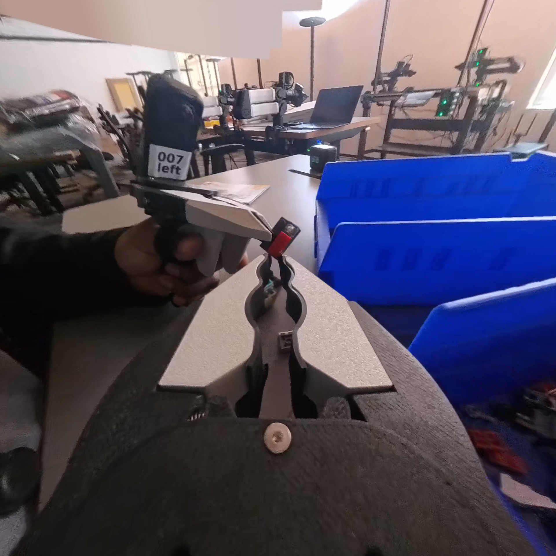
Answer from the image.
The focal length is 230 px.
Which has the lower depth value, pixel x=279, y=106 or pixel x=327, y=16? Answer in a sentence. Looking at pixel x=279, y=106 and pixel x=327, y=16, the camera sits closer to pixel x=279, y=106.
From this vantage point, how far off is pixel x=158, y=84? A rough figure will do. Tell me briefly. The picture puts pixel x=158, y=84 at a depth of 0.2 meters.
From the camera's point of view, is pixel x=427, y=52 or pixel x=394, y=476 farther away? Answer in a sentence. Between pixel x=394, y=476 and pixel x=427, y=52, the greater distance from the camera belongs to pixel x=427, y=52.
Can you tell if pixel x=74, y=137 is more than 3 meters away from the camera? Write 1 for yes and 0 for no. 0
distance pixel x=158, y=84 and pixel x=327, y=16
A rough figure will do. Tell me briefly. Going straight from pixel x=158, y=84 to pixel x=327, y=16 covers 5.0 meters.
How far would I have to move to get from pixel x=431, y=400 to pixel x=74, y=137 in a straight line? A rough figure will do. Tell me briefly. Straight-line distance, pixel x=431, y=400 to pixel x=74, y=137: 2.0 meters.
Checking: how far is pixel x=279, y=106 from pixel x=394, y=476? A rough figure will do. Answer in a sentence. Measured in 3D, the distance from pixel x=279, y=106 to pixel x=394, y=476 is 1.6 meters.
